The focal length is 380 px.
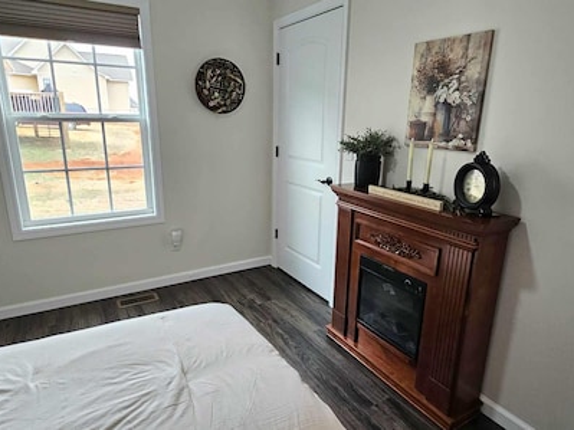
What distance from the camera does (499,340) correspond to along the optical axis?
1721mm

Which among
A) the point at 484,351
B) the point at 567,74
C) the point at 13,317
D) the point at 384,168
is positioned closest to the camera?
the point at 567,74

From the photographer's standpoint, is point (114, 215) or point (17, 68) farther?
point (114, 215)

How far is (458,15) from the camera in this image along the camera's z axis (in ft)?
5.64

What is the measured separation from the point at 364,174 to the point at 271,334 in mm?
1194

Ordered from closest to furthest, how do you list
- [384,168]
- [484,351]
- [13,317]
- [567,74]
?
[567,74] → [484,351] → [384,168] → [13,317]

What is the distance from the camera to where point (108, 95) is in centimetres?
269

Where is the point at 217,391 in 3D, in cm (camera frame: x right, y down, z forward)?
(-19, 49, 105)

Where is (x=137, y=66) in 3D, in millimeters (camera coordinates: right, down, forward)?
(-1072, -1061, 2727)

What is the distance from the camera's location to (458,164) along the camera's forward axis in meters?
1.80

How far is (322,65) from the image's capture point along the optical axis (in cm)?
261

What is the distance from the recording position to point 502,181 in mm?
1629

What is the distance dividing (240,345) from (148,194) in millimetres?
2029

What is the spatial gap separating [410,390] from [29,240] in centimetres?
259

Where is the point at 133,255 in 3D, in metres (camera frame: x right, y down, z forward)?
(-1.22, 0.32, 3.00)

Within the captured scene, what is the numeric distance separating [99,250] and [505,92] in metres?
2.77

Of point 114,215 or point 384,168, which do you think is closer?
point 384,168

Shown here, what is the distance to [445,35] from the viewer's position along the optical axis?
1.78 meters

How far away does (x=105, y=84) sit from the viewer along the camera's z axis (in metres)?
2.66

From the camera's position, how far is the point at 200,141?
305cm

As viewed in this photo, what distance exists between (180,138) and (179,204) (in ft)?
1.74

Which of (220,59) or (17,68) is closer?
(17,68)

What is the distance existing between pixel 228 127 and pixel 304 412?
8.28 ft
